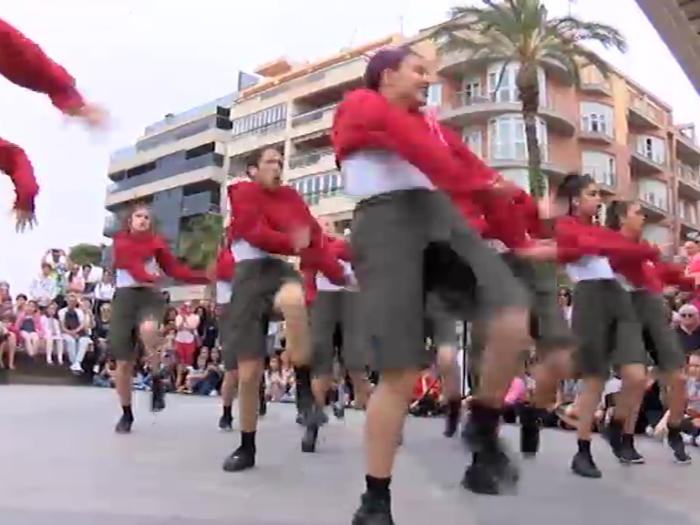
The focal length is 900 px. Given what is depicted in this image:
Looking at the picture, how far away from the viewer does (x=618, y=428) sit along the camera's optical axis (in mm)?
5012

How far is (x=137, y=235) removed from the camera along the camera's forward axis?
5.93 m

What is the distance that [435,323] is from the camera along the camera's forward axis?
3.62m

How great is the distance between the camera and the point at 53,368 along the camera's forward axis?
39.6 ft

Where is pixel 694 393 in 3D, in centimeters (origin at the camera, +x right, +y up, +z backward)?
(263, -100, -692)

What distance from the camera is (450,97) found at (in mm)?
14877

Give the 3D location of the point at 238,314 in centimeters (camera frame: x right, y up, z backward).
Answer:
(-54, -25, -436)

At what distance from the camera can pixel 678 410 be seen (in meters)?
5.27

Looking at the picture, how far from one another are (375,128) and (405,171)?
17cm

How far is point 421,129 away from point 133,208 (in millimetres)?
3969

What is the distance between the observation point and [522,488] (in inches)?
138

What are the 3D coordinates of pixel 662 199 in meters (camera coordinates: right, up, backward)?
(12.20, 2.48, -35.42)

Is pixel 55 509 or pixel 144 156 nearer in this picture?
pixel 55 509

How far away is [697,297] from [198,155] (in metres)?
23.0

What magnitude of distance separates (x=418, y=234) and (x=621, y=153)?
37122 mm

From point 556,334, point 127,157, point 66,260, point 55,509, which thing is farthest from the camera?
point 66,260

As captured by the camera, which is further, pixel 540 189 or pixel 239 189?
pixel 540 189

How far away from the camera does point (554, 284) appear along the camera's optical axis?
4633 mm

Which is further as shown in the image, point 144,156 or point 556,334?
point 144,156

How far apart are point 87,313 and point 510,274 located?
9522 mm

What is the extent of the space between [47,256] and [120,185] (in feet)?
6.10

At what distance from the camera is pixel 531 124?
20501 millimetres

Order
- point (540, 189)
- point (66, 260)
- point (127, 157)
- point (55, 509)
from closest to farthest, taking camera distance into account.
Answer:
point (55, 509)
point (127, 157)
point (66, 260)
point (540, 189)
